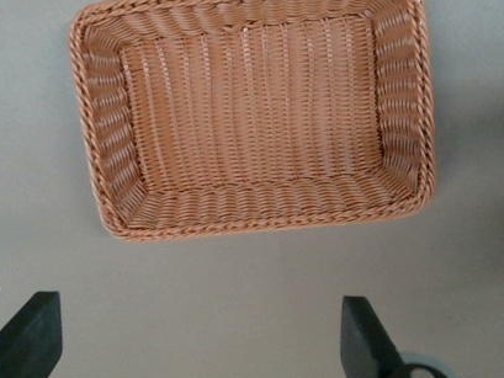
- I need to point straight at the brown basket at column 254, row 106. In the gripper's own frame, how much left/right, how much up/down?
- Right by 3.5 cm / up by 6.9 cm.
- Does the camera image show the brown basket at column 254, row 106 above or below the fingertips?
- Above.
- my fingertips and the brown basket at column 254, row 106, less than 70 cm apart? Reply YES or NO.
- YES.
